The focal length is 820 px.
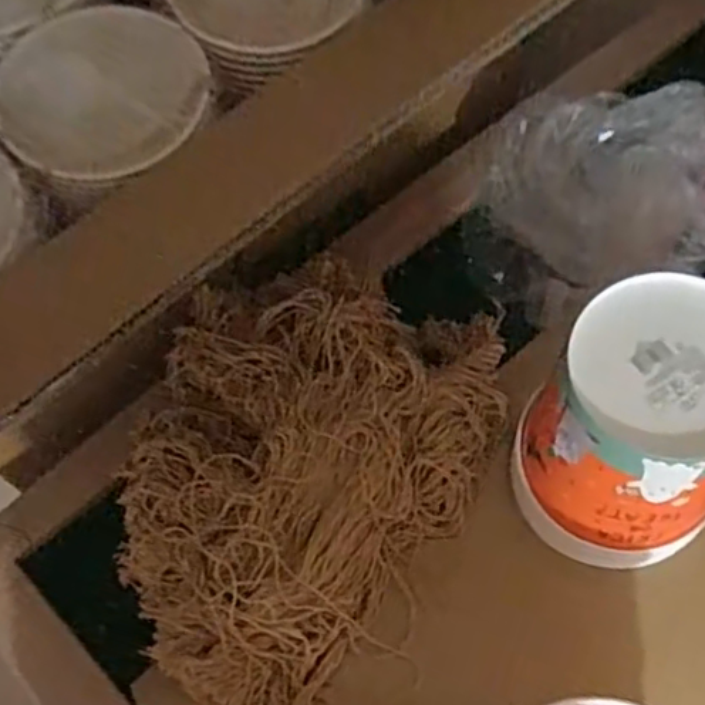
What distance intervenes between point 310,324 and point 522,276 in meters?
0.20

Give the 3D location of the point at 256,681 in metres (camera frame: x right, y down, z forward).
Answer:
(-0.069, 0.237, 0.556)

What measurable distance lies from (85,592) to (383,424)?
0.26 metres

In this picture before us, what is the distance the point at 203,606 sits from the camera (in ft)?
1.85

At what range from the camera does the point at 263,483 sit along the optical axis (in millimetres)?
592

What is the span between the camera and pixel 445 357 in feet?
2.25

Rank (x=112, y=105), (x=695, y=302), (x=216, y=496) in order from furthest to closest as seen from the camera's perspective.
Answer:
1. (x=112, y=105)
2. (x=216, y=496)
3. (x=695, y=302)

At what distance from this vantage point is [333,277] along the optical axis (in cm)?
71.0

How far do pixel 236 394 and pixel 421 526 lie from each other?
17.5 cm

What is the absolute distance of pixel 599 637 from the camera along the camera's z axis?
583 millimetres

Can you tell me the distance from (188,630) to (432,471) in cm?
21.7

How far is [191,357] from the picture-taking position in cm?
68.9

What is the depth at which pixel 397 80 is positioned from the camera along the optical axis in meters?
0.77

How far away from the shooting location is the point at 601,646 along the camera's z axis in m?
0.58

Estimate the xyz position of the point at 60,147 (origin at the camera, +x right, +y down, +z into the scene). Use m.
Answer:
(-0.211, -0.139, 0.665)

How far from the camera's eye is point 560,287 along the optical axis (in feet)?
2.27

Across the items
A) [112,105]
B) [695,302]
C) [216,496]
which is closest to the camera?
[695,302]

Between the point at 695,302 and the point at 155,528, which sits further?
the point at 155,528

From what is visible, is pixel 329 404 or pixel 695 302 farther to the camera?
pixel 329 404

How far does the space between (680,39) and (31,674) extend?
822 mm

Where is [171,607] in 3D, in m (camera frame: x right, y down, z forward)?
(-0.133, 0.190, 0.586)

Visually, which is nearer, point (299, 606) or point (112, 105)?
point (299, 606)

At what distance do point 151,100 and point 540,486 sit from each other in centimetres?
41.6
